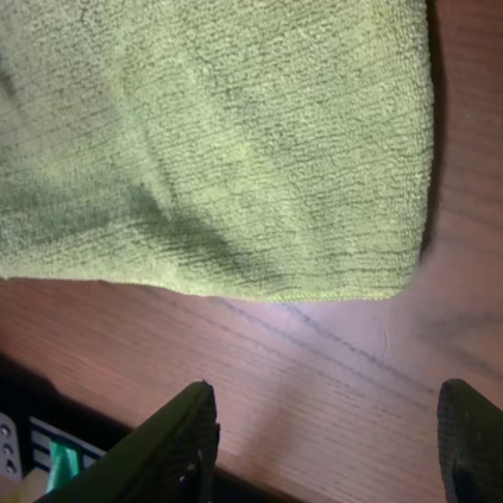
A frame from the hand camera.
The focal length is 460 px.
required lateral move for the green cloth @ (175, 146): left
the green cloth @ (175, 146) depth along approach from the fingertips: 14.2 cm
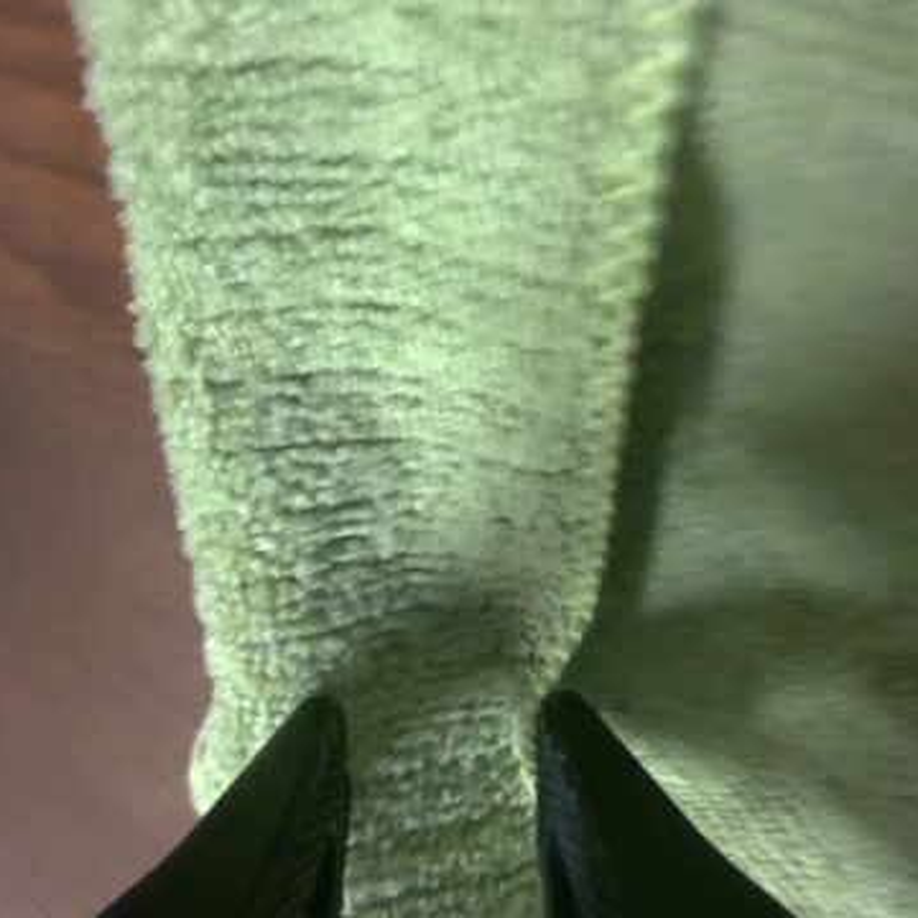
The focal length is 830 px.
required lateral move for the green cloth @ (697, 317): right
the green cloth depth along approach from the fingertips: 1.6 cm
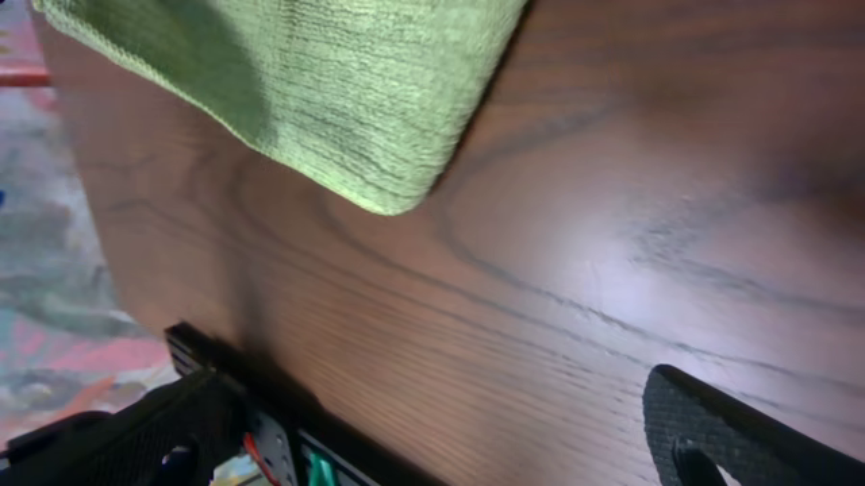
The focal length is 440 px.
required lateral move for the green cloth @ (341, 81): left
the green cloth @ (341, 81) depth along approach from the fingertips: 15.3 cm
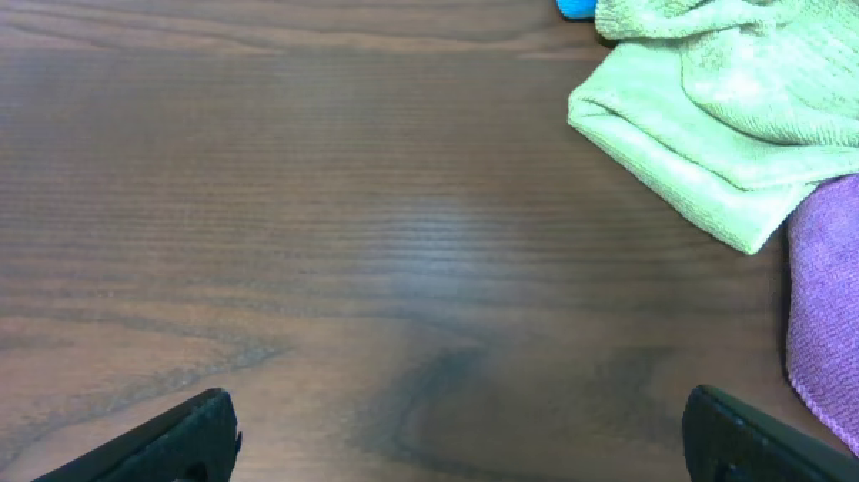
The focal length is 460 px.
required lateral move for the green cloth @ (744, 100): right
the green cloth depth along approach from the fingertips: 17.8 cm
